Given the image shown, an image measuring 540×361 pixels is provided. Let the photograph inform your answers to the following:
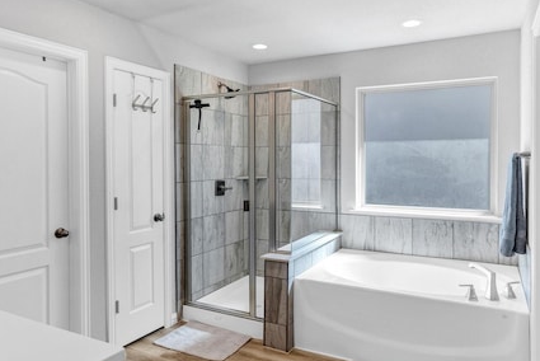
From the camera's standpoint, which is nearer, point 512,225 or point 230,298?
point 512,225

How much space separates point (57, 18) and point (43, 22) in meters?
0.10

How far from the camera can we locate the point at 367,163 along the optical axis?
150 inches

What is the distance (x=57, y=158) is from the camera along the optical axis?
2.55 metres

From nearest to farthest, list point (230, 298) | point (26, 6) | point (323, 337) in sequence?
point (26, 6), point (323, 337), point (230, 298)

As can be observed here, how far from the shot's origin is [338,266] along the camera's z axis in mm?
3362

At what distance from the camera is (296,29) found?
10.4ft

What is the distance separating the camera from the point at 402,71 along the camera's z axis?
3.56m

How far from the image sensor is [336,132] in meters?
3.82

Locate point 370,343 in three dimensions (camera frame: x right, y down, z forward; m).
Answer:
(0.66, 1.07, 2.71)

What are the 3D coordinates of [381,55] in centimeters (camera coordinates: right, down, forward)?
(99, -111, 363)

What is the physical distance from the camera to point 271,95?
314 cm

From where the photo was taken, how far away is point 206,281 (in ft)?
11.6

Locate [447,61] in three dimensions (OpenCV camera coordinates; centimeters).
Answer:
(148, -99, 338)

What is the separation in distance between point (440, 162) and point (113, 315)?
9.29 feet

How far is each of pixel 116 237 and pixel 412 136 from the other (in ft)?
8.39

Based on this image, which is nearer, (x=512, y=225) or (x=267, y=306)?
(x=512, y=225)

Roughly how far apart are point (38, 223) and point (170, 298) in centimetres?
126

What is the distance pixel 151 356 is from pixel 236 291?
2.69 ft

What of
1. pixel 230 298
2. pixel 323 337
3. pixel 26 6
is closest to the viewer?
pixel 26 6

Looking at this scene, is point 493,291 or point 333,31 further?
point 333,31

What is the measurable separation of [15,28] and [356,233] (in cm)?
291

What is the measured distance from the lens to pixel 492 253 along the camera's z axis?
3209 mm
